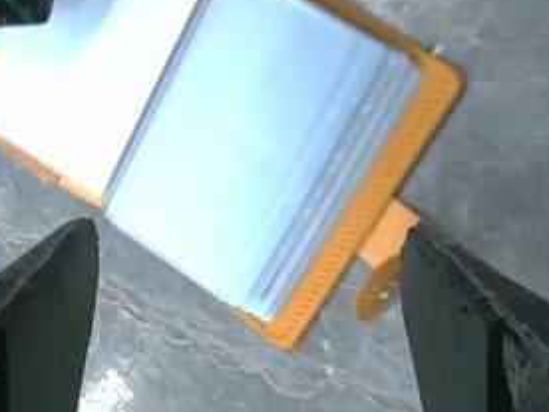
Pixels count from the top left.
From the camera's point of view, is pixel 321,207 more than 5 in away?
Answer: yes
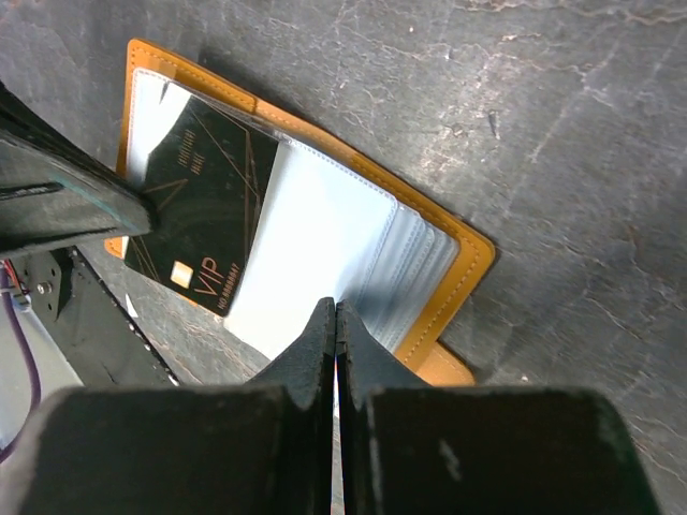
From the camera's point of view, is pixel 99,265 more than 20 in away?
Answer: no
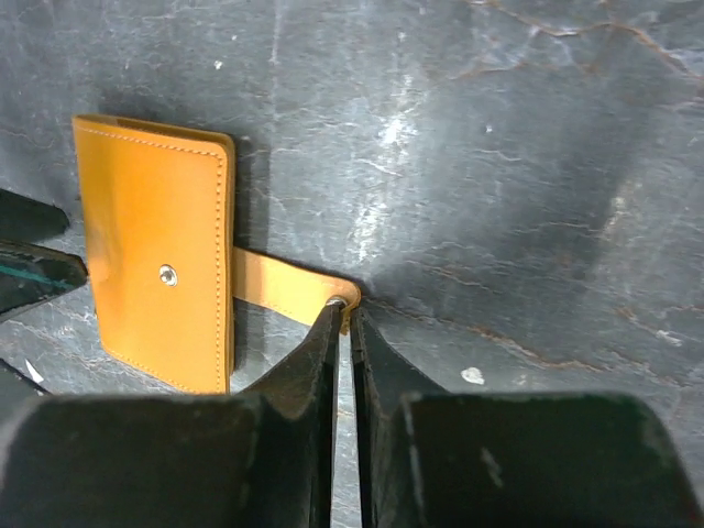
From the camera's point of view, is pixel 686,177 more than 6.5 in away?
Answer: no
